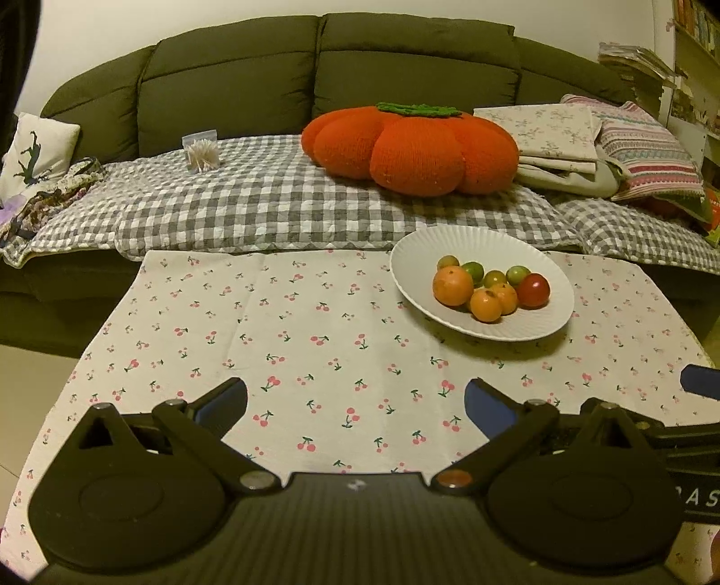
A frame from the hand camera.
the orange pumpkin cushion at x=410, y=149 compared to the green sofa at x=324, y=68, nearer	orange pumpkin cushion
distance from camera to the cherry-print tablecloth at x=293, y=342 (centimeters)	31
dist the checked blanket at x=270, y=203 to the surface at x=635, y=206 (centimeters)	73
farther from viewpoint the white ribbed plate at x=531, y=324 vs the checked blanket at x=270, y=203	checked blanket
